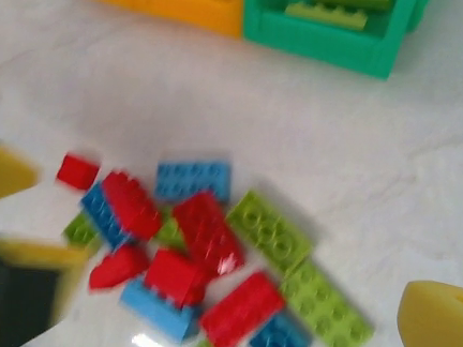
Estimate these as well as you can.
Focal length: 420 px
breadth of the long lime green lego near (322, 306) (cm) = 3.3
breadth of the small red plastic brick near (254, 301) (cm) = 3.0
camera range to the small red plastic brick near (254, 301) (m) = 0.311
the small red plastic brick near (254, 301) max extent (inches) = 2.5
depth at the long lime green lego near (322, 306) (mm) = 299
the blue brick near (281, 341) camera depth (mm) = 294
